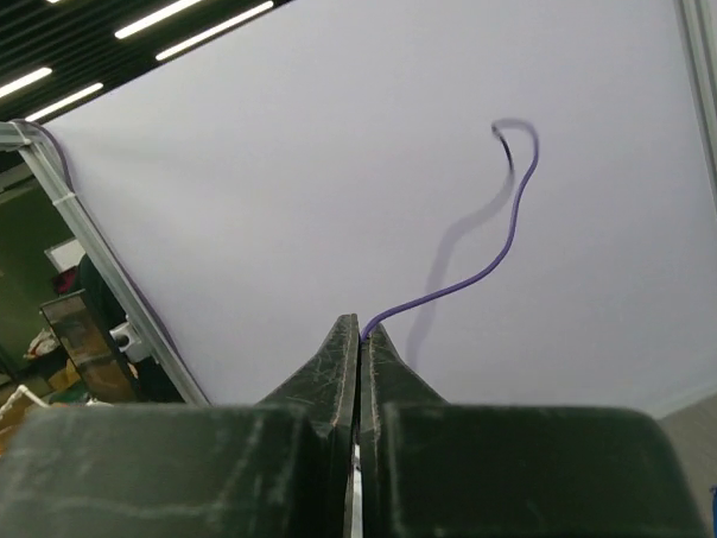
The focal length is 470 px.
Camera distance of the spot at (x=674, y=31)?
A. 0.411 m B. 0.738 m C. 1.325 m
B.
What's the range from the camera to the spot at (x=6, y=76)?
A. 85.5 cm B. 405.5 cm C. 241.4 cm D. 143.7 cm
B.
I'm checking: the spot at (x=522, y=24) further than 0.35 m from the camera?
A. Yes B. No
A.
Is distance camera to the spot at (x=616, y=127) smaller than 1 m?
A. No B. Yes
B.
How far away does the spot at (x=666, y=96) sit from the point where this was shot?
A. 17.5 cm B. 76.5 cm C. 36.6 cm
B.
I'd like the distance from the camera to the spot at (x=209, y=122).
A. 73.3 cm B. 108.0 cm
A.
